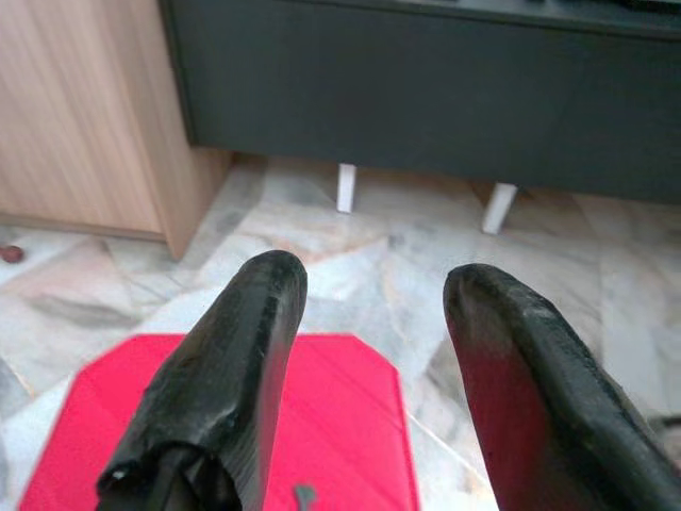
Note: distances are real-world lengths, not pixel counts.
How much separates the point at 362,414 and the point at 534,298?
28.8cm

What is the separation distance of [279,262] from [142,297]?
3.117 feet

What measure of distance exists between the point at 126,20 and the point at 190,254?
0.512m

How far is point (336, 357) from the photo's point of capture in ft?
1.212

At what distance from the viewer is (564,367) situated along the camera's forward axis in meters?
0.061

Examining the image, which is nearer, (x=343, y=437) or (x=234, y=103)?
(x=343, y=437)

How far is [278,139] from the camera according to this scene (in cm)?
94.8

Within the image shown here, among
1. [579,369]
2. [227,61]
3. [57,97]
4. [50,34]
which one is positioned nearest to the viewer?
[579,369]

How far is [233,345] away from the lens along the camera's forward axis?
6.1 centimetres

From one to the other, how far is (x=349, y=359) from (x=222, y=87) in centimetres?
70.3

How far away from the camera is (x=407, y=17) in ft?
2.533

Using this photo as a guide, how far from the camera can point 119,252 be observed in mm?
1024

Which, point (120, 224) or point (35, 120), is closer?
point (35, 120)

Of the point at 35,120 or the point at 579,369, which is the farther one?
the point at 35,120

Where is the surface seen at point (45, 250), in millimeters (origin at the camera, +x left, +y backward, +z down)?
(688, -1015, 6)

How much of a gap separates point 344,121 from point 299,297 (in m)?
0.850

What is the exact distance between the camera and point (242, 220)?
113.3 centimetres

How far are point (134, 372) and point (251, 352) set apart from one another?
339 mm

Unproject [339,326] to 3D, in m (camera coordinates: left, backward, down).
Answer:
(-0.005, -0.925, 0.166)

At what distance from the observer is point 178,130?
917 mm

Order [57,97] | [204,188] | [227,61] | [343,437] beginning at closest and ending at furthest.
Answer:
[343,437] < [57,97] < [227,61] < [204,188]

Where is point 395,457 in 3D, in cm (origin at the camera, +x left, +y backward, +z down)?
(-4.3, -31.6, 15.4)

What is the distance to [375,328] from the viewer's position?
3.041 feet
